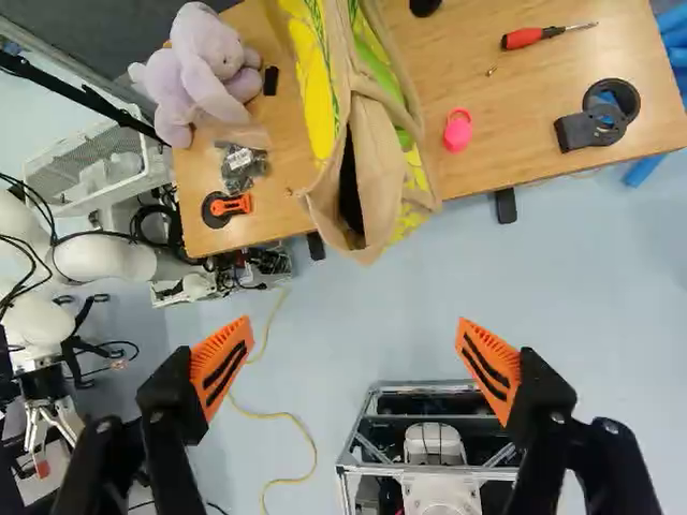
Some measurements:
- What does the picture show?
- A robot workspace seen from above, with two orange-tipped grippers in front of a wooden table holding a plush toy, a bag, a screwdriver and other small items.
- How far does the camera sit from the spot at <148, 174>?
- Roughly 68.0 cm.
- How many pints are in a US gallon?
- Eight pints
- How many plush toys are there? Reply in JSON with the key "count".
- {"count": 1}
